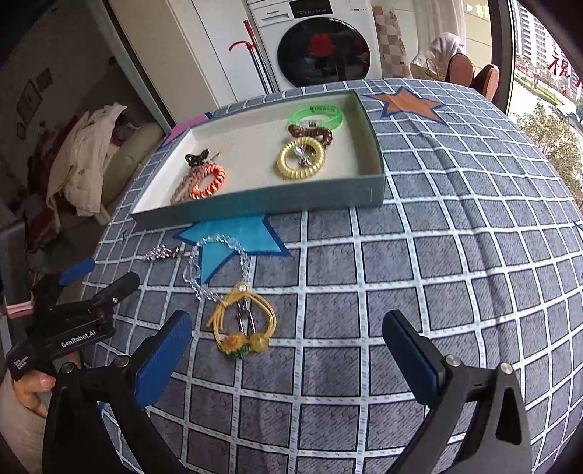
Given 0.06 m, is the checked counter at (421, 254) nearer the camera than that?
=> no
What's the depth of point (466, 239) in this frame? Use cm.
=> Looks like 14.8 cm.
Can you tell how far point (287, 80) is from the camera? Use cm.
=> About 104.6 cm.
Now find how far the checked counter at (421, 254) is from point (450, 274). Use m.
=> ~0.029 m
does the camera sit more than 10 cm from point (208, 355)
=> yes
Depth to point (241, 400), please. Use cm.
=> Its depth is about 12.3 cm.
